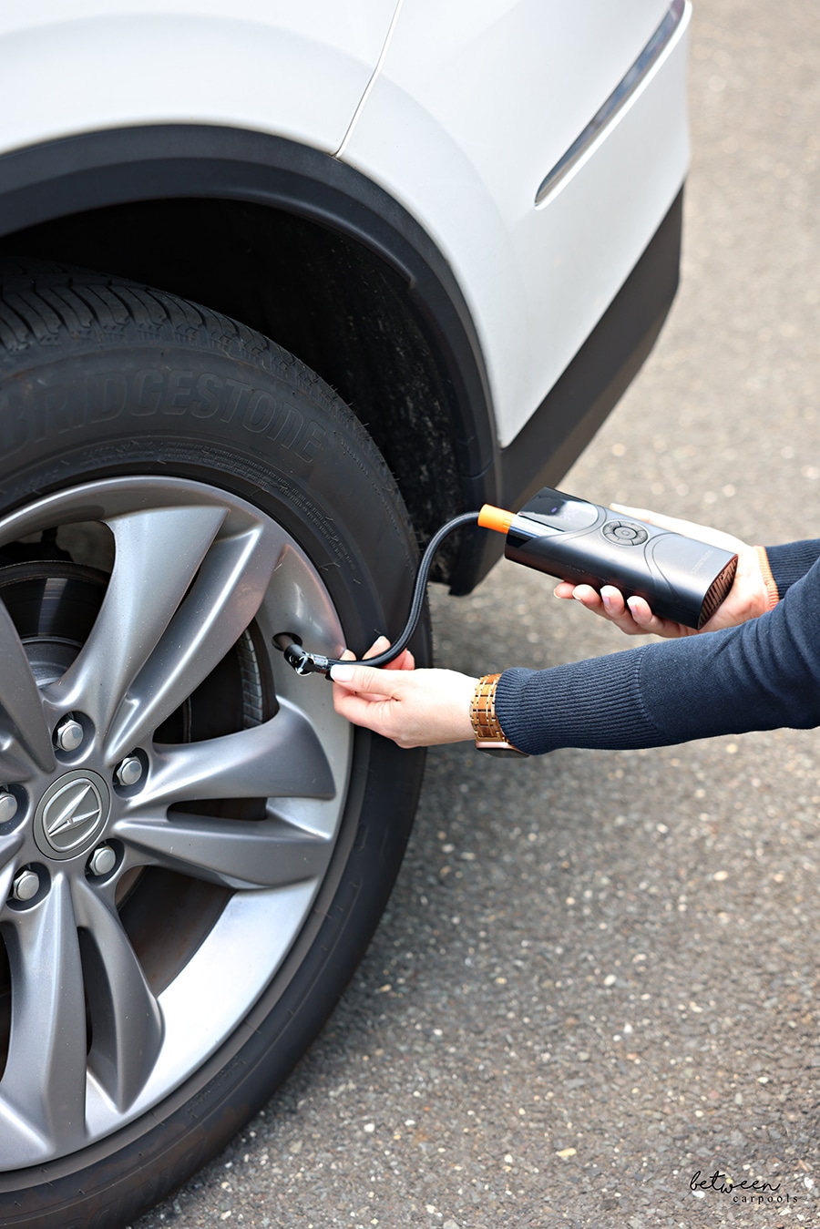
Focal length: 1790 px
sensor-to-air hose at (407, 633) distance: 1.3 metres
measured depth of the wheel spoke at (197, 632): 1.2 metres
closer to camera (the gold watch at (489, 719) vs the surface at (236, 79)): The surface at (236, 79)
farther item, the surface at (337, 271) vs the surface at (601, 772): The surface at (601, 772)
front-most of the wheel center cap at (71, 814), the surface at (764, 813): The wheel center cap at (71, 814)
